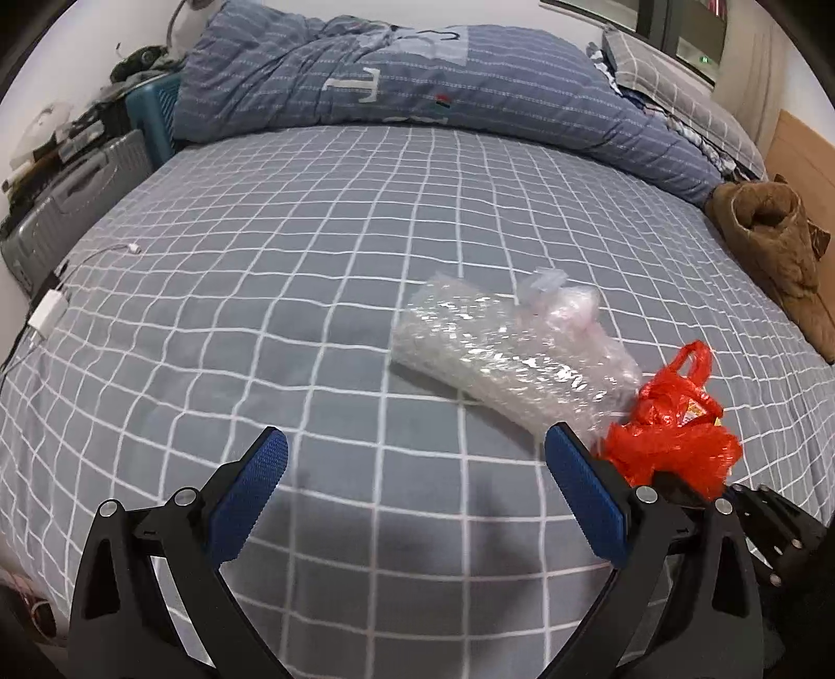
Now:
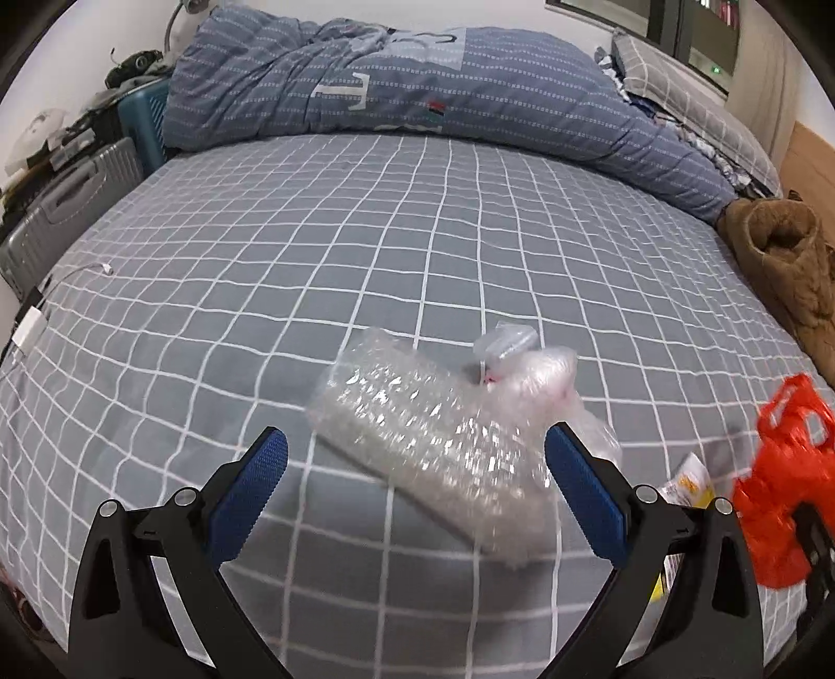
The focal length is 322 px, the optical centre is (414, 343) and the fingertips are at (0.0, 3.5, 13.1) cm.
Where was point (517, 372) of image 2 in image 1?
[557, 301]
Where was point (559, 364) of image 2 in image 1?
[587, 296]
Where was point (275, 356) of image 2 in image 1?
[339, 306]
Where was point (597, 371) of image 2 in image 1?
[609, 317]
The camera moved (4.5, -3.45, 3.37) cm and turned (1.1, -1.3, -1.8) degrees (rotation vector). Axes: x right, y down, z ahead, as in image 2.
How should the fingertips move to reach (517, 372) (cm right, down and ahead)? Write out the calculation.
Match in image 1: (557, 301)
Lens distortion: too large to triangulate
Depth ~ 15.5 cm
Right of the camera ~ 5.2 cm
Down from the camera ~ 1.4 cm
From the fingertips = (right, down, depth) - fingertips = (5.2, 1.4, 15.5) - (0.0, 3.5, 13.1) = (5.2, -2.1, 2.4) cm
Would the fingertips close on that exact spot? no
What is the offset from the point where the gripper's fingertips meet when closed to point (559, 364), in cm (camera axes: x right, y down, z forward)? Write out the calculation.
Match in image 1: (587, 296)
Lens distortion: too large to triangulate
Depth ~ 15.5 cm
Right of the camera ~ 7.5 cm
Down from the camera ~ 1.1 cm
From the fingertips = (right, down, depth) - fingertips = (7.5, 1.1, 15.5) - (0.0, 3.5, 13.1) = (7.5, -2.4, 2.4) cm
Would the fingertips close on that exact spot? no
